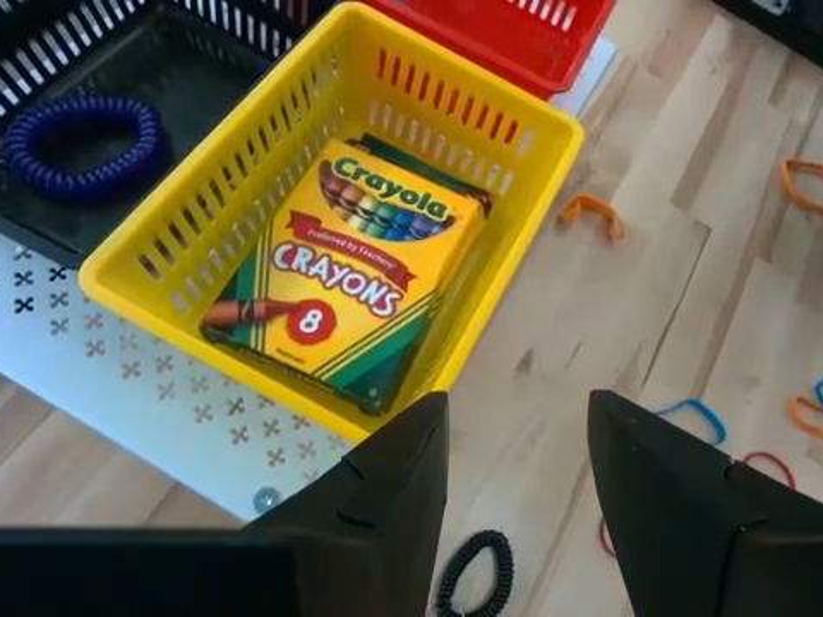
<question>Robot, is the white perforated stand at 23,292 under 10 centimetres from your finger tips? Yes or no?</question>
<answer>No.</answer>
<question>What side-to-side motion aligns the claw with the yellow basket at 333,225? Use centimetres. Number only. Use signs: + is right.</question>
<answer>-6.5</answer>
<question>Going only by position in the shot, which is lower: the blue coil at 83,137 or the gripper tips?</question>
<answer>The gripper tips.</answer>
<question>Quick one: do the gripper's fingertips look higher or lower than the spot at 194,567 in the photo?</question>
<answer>Higher.</answer>
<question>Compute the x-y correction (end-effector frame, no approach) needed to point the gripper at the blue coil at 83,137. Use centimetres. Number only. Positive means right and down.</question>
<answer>(-17.5, -4.6)</answer>
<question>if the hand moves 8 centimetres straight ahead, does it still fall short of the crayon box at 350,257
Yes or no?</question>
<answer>Yes.</answer>
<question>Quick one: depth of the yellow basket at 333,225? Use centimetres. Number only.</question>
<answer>21.8</answer>
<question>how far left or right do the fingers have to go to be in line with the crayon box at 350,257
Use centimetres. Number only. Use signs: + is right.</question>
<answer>-5.8</answer>
